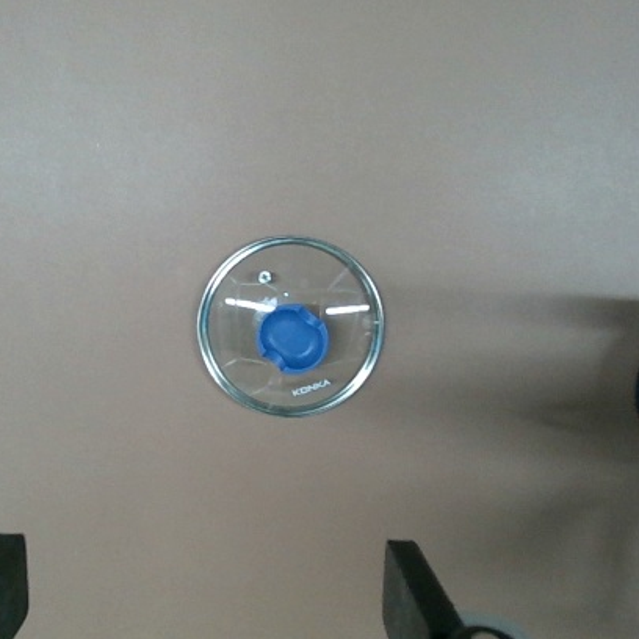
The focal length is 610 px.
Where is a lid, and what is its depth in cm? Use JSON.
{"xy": [290, 324], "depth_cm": 52.4}
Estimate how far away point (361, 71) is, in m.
0.529
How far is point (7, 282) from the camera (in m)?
0.577
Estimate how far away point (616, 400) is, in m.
0.579
